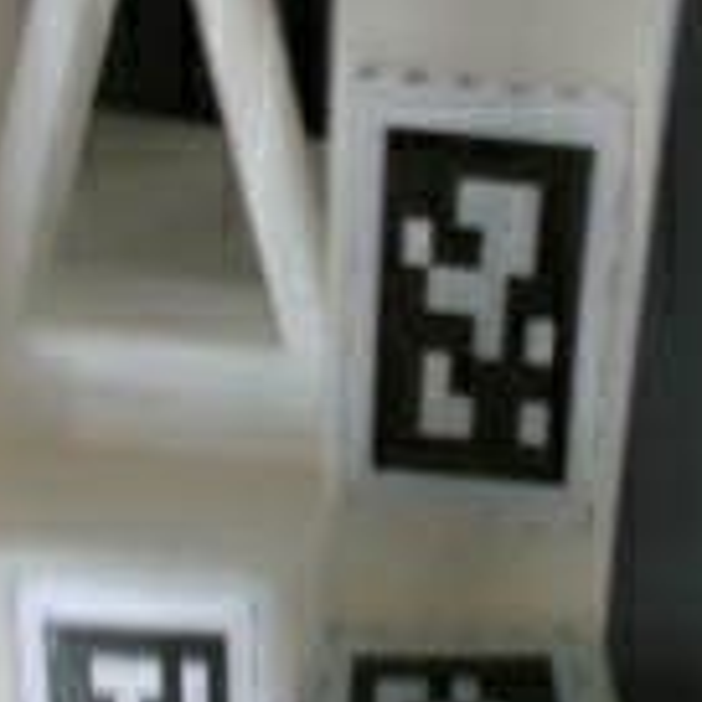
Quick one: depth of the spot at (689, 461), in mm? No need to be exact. 188
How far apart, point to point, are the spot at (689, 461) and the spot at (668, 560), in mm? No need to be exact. 15
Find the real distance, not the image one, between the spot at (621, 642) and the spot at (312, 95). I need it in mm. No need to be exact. 107
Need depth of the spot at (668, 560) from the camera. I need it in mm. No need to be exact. 194
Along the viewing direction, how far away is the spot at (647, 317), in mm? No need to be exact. 181
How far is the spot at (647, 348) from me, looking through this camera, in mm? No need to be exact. 183
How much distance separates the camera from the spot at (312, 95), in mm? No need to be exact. 175
